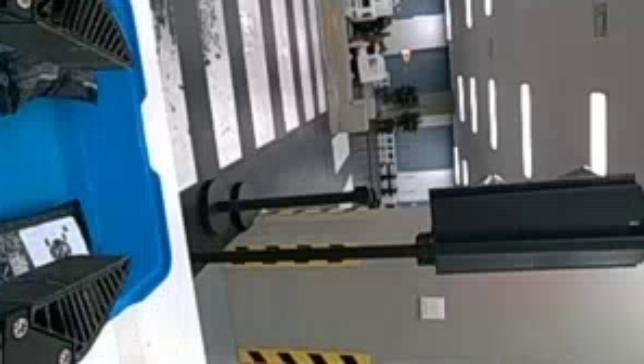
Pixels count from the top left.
I'm trying to tell which is farther from the camera, the spot at [243, 131] or the spot at [447, 165].
the spot at [447, 165]
Order the spot at [597, 308] and the spot at [324, 24] by distance to the camera: which is closest?
the spot at [597, 308]
Depth-wise, which is further back, the spot at [569, 356] or the spot at [621, 189]?
the spot at [569, 356]
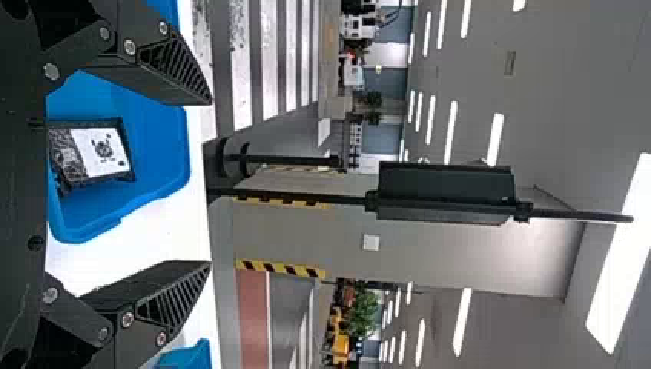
I'm trying to tell which is farther from the camera, the spot at [269, 19] or the spot at [419, 176].
the spot at [269, 19]
Order the spot at [449, 37] and the spot at [619, 212] by distance to the camera: which is closest?
the spot at [619, 212]
Depth-wise, which is further back, the spot at [553, 46] or the spot at [588, 271]?
the spot at [553, 46]
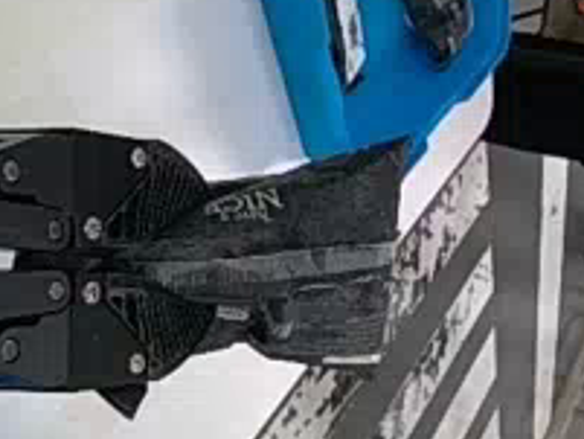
I'm trying to tell which is farther from the camera, the spot at [475, 213] or the spot at [39, 4].
the spot at [475, 213]
Order the spot at [82, 18] and the spot at [364, 33] by distance to the camera: which is closest?
the spot at [82, 18]
Depth-wise, which is further back, the spot at [390, 402] or the spot at [559, 100]?
the spot at [390, 402]
